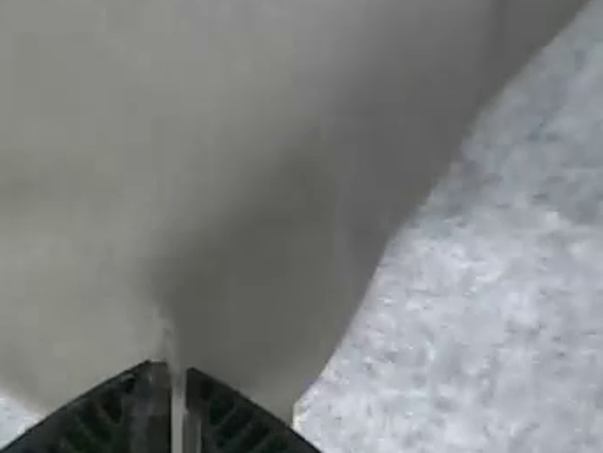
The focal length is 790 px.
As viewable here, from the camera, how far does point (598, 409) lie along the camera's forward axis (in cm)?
19.4

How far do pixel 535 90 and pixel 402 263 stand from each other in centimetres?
4.2

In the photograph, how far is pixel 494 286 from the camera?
17.4 cm

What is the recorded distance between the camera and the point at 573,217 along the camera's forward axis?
168 millimetres

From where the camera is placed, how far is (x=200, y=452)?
4.56 inches

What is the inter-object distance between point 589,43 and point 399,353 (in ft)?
0.246

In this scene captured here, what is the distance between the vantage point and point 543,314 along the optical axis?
17.9cm

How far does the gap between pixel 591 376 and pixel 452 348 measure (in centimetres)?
3.4

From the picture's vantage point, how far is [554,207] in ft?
0.545

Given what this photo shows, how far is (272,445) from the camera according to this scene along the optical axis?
4.36 inches

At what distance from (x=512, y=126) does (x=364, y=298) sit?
4.5 centimetres

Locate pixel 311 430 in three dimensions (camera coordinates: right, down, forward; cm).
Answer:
(0.2, 5.0, 19.3)

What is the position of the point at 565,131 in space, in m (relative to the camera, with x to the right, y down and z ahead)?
(0.050, -0.018, 0.158)

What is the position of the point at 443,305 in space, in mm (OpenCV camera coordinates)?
(31, 17, 176)

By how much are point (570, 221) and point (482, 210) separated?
0.018 meters

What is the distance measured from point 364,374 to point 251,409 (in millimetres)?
70

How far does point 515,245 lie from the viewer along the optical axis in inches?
6.69

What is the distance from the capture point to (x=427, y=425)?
0.193 m
